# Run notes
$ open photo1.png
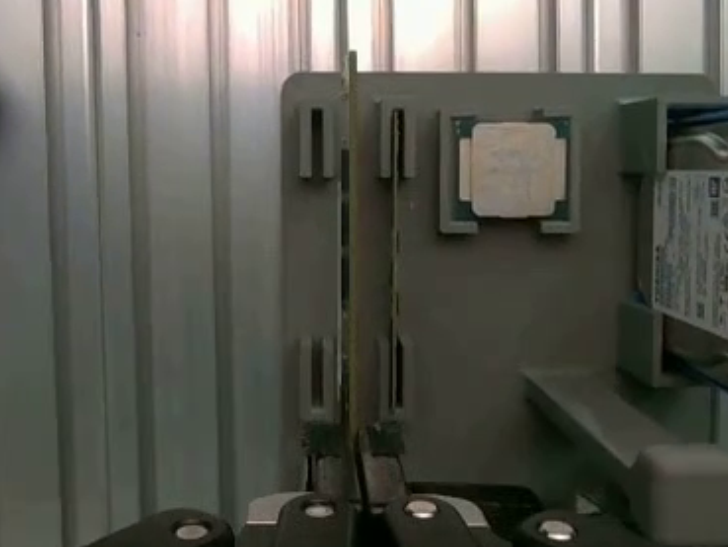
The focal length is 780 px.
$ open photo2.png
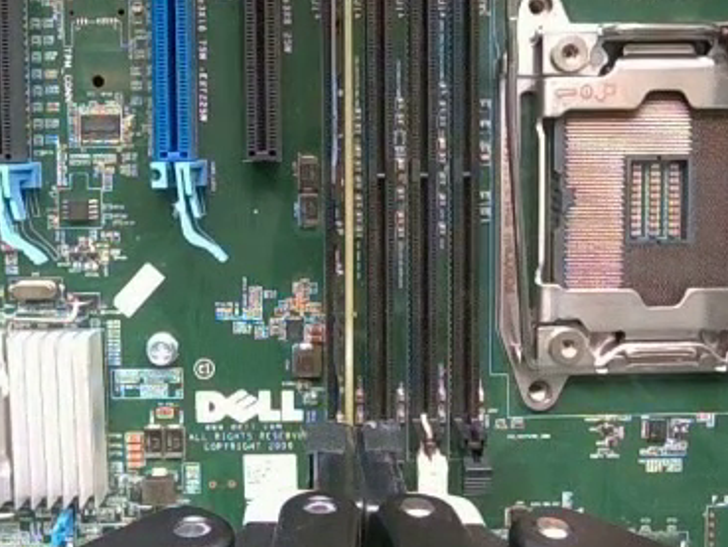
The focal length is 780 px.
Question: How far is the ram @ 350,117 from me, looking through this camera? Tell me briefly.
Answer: Approximately 0.183 meters.

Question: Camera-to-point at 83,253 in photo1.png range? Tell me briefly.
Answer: About 0.369 meters from the camera.

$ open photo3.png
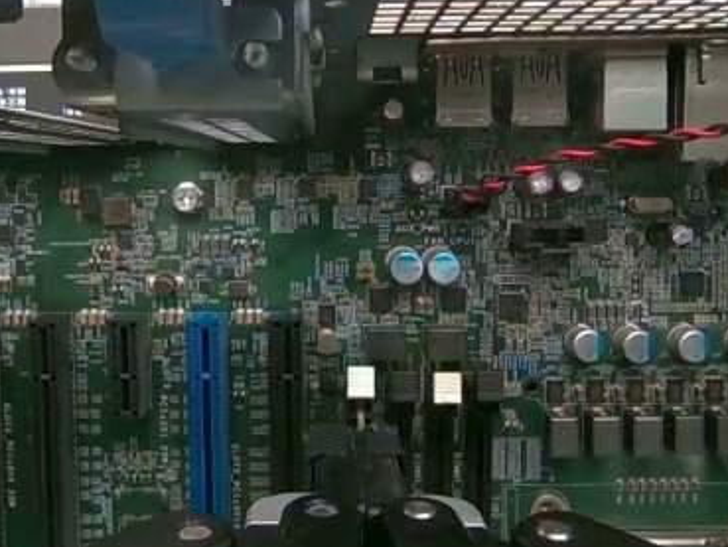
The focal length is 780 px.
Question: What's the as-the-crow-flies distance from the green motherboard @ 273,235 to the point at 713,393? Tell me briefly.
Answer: They're about 0.121 meters apart.

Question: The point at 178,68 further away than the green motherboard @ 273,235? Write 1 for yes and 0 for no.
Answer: 0

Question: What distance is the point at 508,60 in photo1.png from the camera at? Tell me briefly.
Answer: Somewhere near 0.371 meters.

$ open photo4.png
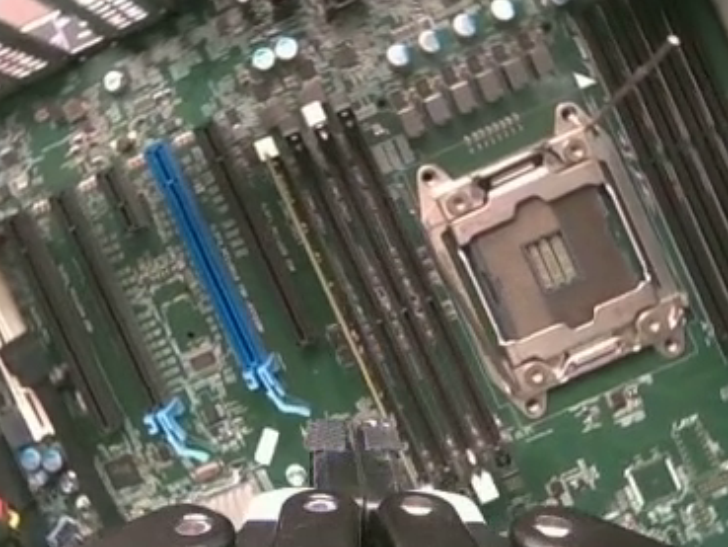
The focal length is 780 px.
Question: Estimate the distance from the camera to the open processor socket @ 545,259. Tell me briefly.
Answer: Its depth is about 0.296 meters.

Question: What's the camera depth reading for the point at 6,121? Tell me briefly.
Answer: It's about 0.287 meters away.

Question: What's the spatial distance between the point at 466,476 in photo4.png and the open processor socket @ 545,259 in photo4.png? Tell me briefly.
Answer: roughly 0.085 meters

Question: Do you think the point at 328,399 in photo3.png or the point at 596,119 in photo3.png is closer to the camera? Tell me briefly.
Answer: The nearer one is the point at 596,119 in photo3.png.

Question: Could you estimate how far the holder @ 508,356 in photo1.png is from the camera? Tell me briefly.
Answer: About 0.381 meters from the camera.

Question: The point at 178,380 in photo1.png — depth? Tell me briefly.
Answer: 0.380 meters from the camera.

